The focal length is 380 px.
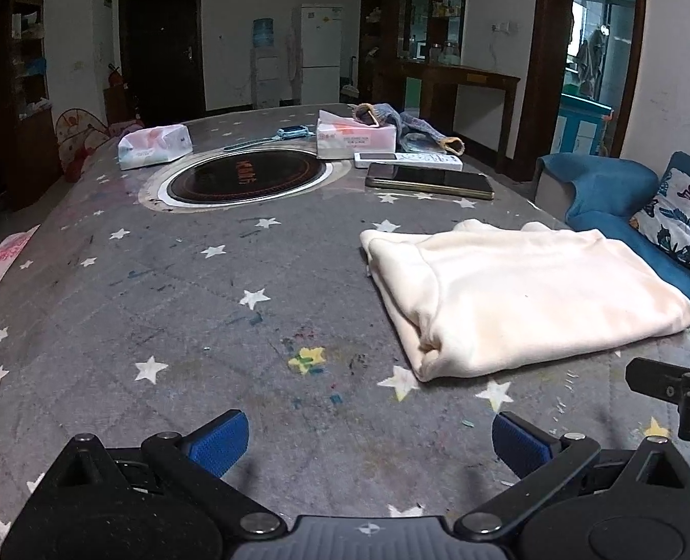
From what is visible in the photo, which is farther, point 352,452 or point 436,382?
point 436,382

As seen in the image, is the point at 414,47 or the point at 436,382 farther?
the point at 414,47

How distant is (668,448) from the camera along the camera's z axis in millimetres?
65

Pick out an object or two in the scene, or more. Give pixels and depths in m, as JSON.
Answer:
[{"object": "star-patterned table", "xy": [174, 320], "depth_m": 0.260}, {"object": "phone", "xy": [429, 180], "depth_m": 0.467}, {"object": "star-printed tablecloth", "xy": [163, 289], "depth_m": 0.292}, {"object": "tissue pack", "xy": [154, 146], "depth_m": 0.587}, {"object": "round black hotplate", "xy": [245, 177], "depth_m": 0.523}]

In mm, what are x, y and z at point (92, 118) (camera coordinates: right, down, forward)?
(-2635, -1755, 3053)

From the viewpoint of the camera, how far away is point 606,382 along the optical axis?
0.205 meters

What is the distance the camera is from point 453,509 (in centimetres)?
14.7

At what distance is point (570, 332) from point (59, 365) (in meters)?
0.364

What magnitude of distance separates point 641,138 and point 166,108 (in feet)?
15.633

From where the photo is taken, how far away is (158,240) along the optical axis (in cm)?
36.4

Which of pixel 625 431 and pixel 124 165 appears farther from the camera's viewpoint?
pixel 124 165

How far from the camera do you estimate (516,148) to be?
243.1 centimetres

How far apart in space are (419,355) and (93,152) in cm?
365.4

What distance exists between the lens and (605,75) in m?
2.821

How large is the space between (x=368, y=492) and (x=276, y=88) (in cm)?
503.2

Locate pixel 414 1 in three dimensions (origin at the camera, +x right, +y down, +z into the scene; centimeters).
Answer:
(71.7, -325.6, 347.1)

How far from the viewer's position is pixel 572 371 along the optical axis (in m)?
0.215

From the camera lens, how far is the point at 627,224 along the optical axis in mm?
1179
